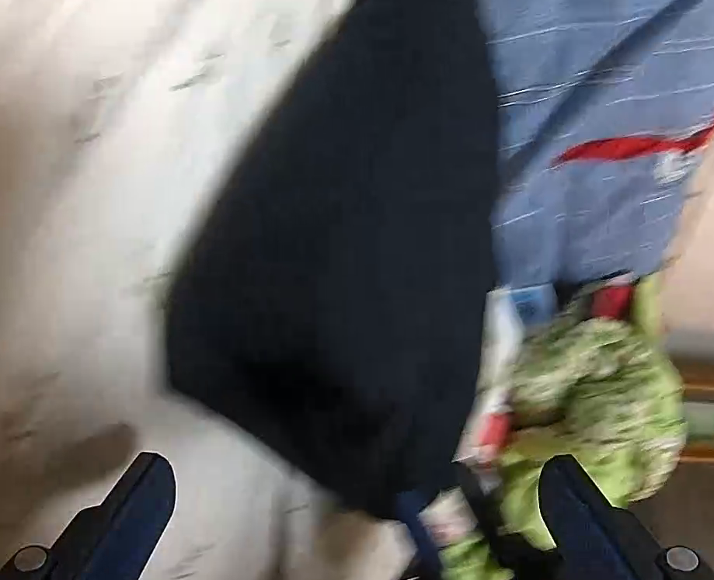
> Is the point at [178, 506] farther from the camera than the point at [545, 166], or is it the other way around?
The point at [545, 166]
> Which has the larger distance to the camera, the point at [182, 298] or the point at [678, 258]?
The point at [678, 258]
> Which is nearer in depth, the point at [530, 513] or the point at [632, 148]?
The point at [632, 148]
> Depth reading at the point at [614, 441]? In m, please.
Roughly 0.640 m
